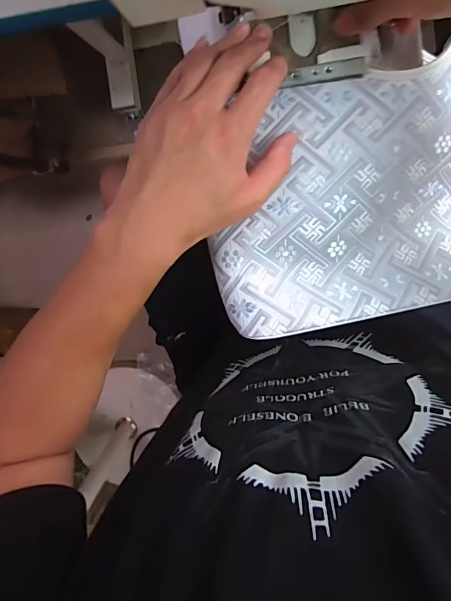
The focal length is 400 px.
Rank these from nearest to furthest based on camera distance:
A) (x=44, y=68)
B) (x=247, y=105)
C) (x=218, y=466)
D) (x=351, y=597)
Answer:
1. (x=351, y=597)
2. (x=247, y=105)
3. (x=218, y=466)
4. (x=44, y=68)

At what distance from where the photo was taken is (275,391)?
1.099ft

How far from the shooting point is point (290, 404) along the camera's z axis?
0.314 meters

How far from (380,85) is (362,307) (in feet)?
0.610

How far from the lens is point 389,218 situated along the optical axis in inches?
13.73

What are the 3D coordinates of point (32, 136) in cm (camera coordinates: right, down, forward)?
(-51.5, -44.5, 101.0)

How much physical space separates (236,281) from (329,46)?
203 millimetres

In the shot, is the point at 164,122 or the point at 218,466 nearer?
the point at 164,122

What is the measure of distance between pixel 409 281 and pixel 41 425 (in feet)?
1.057

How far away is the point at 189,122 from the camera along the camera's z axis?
24.4 centimetres

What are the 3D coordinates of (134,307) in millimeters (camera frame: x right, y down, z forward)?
(-64, 0, 295)

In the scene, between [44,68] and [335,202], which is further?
[44,68]

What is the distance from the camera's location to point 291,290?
35.2 centimetres

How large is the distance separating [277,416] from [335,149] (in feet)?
0.668

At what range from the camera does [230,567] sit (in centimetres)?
22.6

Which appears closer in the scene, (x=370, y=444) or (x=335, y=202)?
(x=370, y=444)

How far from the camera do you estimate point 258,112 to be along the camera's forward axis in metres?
0.249

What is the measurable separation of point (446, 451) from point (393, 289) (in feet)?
0.487

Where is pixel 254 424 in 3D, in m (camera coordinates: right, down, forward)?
(0.021, 0.078, 0.300)

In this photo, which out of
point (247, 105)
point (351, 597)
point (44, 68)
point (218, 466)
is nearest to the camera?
point (351, 597)

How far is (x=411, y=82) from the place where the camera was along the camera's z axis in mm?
277

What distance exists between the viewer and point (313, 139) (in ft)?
0.975

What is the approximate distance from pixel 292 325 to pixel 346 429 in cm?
9.7
